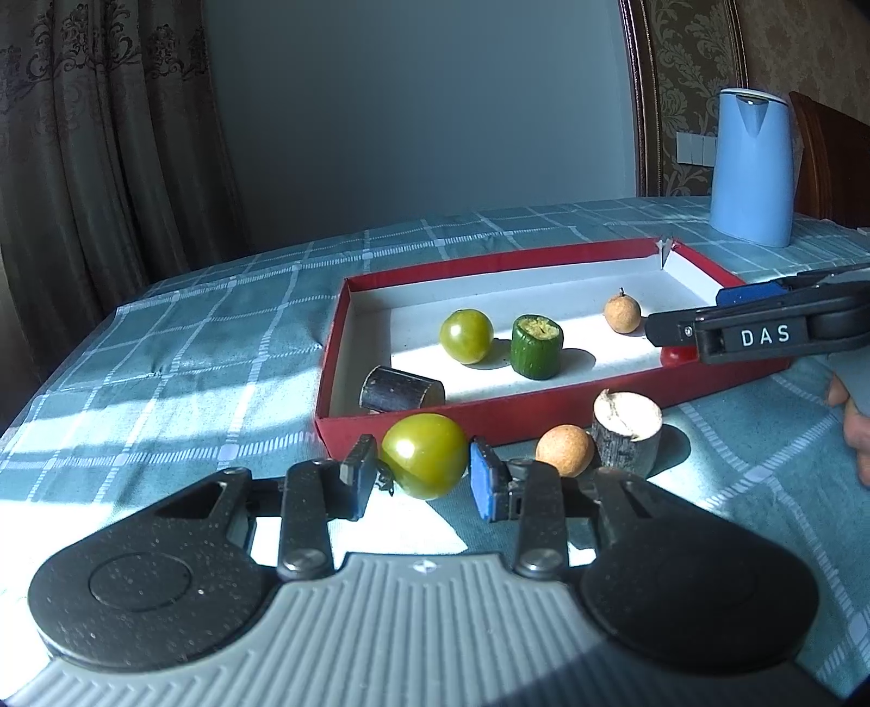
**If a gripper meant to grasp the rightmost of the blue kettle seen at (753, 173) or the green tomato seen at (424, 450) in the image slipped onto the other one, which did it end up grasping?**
The green tomato

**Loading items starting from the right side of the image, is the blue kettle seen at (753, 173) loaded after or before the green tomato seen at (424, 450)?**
Before

